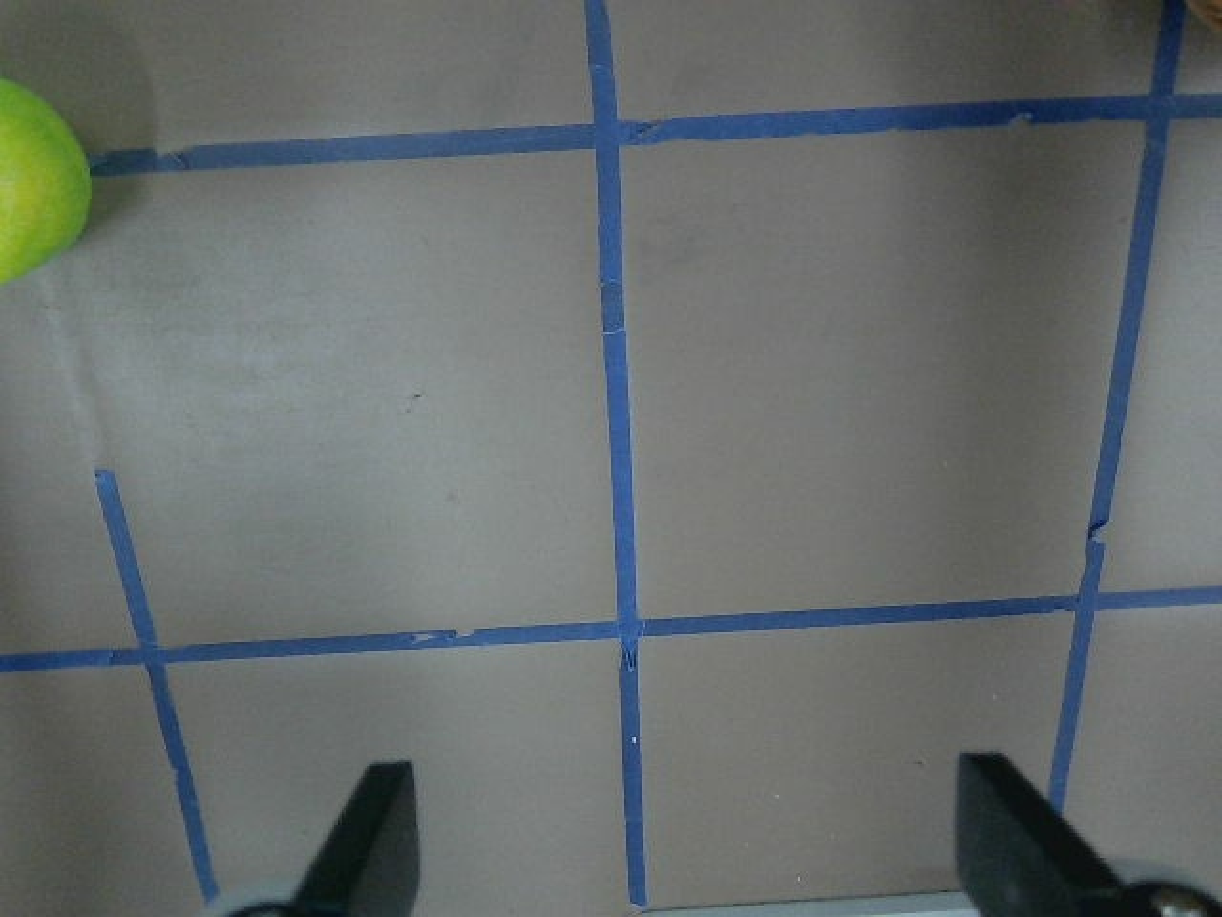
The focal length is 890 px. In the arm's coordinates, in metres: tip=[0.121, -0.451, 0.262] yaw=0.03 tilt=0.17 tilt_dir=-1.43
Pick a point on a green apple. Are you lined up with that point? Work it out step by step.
Green apple: pixel (44, 167)
Where the gripper would land: (629, 423)
Gap right in the picture ≈ -0.217 m
Gap up in the picture ≈ 0.118 m
Picture right, in the arm's axes = (cos(yaw), sin(yaw)) = (cos(0.03), sin(0.03)) = (1.000, 0.030)
Picture up, in the arm's axes = (-sin(yaw), cos(yaw)) = (-0.030, 1.000)
Move = gap right · picture right + gap up · picture up = -0.217 · (1.000, 0.030) + 0.118 · (-0.030, 1.000) = (-0.221, 0.111) m
New position = tip + move = (0.121, -0.451) + (-0.221, 0.111) = (-0.100, -0.340) m
Distance to move = √((-0.221)² + 0.111²) = 0.247 m
Lined up (within 0.02 m)? 0.247 ≥ 0.02, so no
